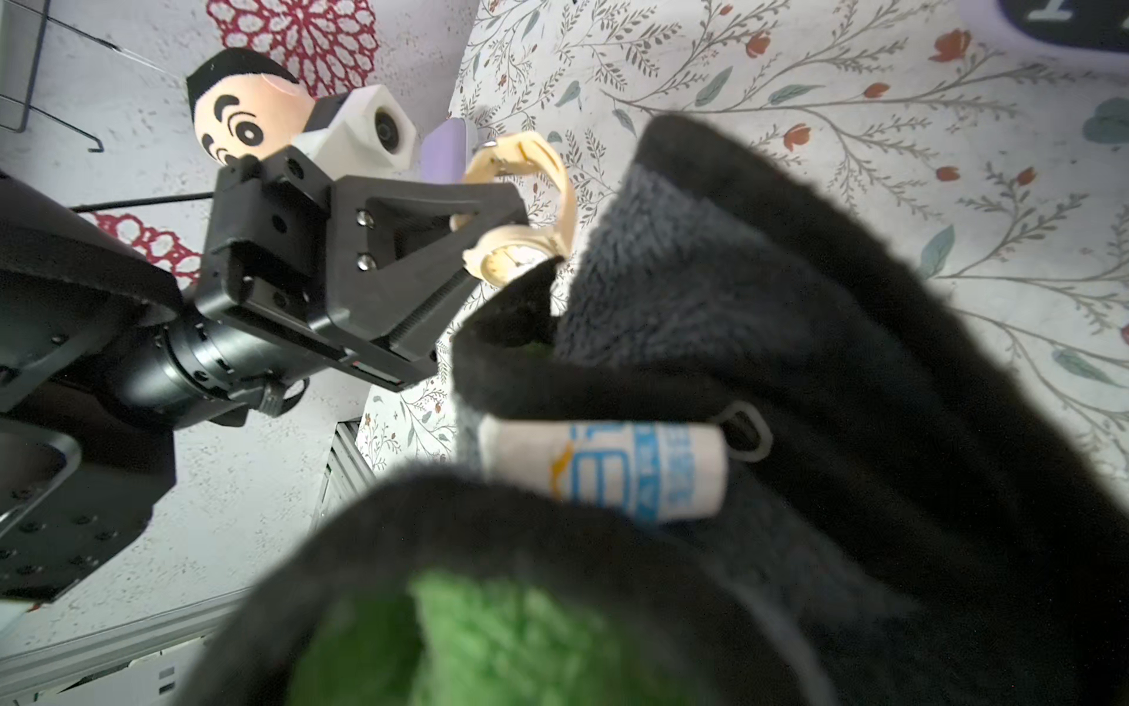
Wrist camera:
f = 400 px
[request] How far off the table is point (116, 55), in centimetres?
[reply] It's 28.7 centimetres up.
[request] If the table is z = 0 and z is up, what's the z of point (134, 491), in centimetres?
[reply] It's 26.0 centimetres up.
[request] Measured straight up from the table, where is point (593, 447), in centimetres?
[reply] Its height is 23.0 centimetres.
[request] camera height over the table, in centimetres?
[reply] It's 27.9 centimetres up.
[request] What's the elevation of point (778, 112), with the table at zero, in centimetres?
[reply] It's 0.0 centimetres up.
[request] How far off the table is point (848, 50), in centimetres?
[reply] Its height is 0.0 centimetres.
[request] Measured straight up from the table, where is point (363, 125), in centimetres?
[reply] It's 20.3 centimetres up.
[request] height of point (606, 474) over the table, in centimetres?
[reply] Its height is 22.9 centimetres.
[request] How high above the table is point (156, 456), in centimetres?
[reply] It's 25.4 centimetres up.
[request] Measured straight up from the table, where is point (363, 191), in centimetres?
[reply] Its height is 21.3 centimetres.
